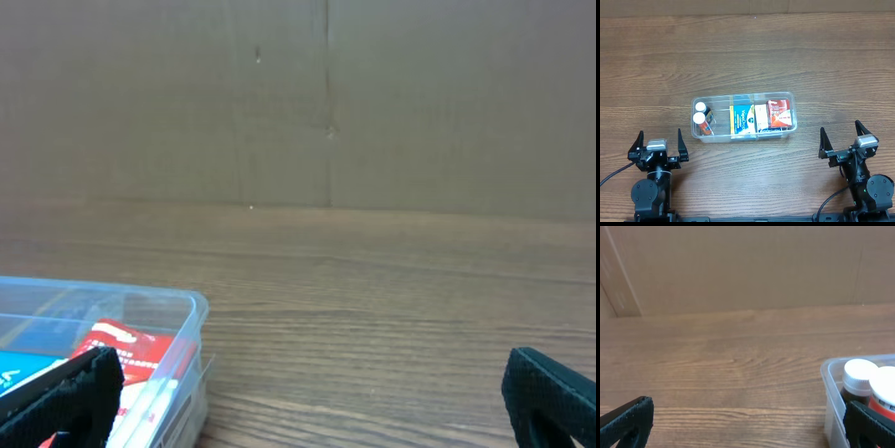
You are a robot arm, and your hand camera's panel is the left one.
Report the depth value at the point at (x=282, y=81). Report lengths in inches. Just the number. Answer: 22.6
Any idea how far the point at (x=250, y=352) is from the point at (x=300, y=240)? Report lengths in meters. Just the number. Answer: 0.215
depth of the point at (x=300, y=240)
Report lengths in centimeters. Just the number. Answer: 55.4
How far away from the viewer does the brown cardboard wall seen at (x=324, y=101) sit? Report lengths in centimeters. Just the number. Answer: 57.3
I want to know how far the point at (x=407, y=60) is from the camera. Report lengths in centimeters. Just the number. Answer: 52.5
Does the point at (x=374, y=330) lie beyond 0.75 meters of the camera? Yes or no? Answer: No
